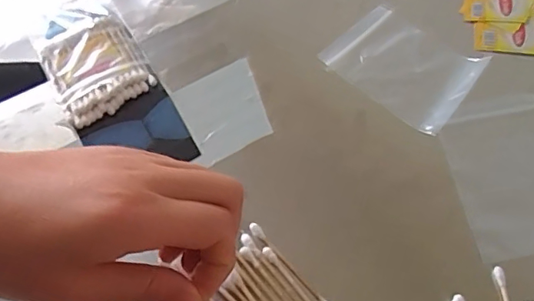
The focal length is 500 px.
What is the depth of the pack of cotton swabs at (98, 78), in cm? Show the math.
Opposite edges: (65, 12), (116, 113)
Actual span ≈ 7.8 cm
Apparent span = √((116 - 65)² + (113 - 12)²) = 113 px
Distance = focal length × actual span / apparent span = 500 × 7.8 / 113 = 34.5 cm
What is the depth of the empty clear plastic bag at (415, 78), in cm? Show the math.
Opposite edges: (351, 26), (461, 102)
Actual span ≈ 9.1 cm
Apparent span = √((461 - 351)² + (102 - 26)²) = 134 px
Distance = focal length × actual span / apparent span = 500 × 9.1 / 134 = 34.0 cm
